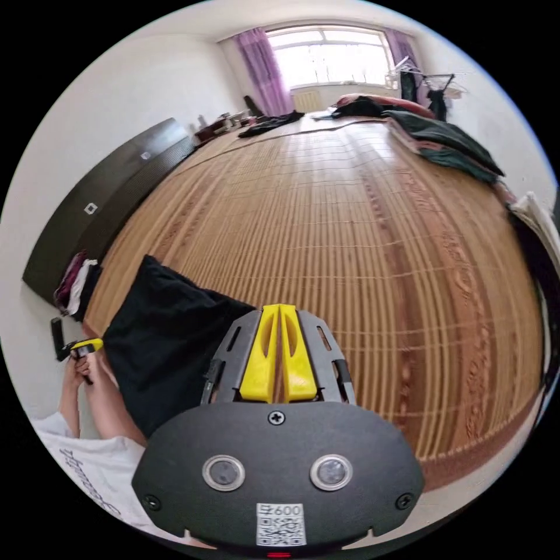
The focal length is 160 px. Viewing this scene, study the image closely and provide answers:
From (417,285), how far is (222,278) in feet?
1.19

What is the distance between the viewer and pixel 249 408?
4.4 centimetres

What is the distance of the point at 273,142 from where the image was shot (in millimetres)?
712

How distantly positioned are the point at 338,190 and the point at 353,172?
0.355ft

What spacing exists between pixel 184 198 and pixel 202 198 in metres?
0.19

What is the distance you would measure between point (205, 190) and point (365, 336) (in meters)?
0.78

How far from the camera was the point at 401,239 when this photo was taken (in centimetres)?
24.3

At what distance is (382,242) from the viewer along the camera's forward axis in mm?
261

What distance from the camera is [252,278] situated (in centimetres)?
31.6

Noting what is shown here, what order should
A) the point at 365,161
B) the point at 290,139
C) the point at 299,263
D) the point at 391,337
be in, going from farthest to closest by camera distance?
1. the point at 290,139
2. the point at 365,161
3. the point at 299,263
4. the point at 391,337

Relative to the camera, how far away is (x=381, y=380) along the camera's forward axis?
17.1 cm

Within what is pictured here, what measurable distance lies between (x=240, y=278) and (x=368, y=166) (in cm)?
49.1

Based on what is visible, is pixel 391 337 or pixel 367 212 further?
pixel 367 212

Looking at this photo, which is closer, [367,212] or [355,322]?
[355,322]

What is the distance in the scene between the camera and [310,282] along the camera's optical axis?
0.28 meters

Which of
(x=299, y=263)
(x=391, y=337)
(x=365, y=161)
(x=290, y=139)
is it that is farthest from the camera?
(x=290, y=139)

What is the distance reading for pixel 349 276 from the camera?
0.845 ft

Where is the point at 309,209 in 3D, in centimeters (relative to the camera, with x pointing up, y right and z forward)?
(18.1, 7.6, 36.0)

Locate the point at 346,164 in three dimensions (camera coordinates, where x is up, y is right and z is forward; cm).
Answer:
(39.3, 22.4, 41.6)

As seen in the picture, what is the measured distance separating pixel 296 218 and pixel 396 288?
0.26 m

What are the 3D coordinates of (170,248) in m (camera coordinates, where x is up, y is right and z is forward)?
(0.127, -0.361, 0.479)

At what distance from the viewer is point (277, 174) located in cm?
49.1
